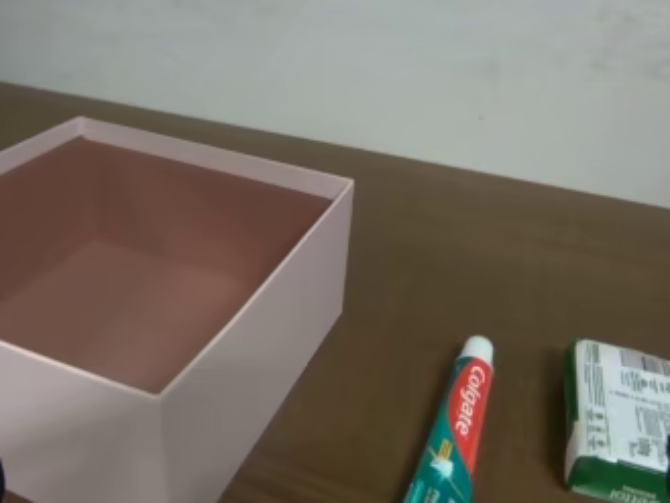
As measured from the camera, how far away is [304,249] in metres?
0.316

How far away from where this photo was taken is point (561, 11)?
53.5cm

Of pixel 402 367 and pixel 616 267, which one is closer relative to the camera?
pixel 402 367

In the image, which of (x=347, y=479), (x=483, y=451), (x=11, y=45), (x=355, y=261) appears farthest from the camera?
(x=11, y=45)

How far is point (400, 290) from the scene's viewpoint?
445 millimetres

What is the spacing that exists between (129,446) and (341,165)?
414 mm

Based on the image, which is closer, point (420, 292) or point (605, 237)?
point (420, 292)

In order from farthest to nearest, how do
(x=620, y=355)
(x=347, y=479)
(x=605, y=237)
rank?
1. (x=605, y=237)
2. (x=620, y=355)
3. (x=347, y=479)

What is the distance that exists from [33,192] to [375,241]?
23.9cm

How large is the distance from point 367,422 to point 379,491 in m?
0.041

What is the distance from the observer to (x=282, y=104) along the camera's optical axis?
25.81 inches

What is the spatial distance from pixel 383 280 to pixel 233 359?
0.202 m

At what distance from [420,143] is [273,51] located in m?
0.167

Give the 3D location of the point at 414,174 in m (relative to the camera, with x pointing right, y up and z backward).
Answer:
(0.072, 0.071, -0.607)

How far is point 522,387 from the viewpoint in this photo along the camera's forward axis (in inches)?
14.72

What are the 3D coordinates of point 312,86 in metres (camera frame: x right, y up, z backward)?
(-0.022, 0.161, -0.636)

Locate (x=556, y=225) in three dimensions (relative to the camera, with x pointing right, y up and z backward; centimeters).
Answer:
(18.1, 2.2, -54.4)

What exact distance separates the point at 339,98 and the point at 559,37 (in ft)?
0.676

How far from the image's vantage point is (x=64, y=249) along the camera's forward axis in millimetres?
437

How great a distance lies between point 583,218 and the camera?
55.8cm

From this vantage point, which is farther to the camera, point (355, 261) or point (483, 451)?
point (355, 261)

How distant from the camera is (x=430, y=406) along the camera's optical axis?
1.167 feet

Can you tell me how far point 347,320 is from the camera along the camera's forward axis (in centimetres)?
41.5
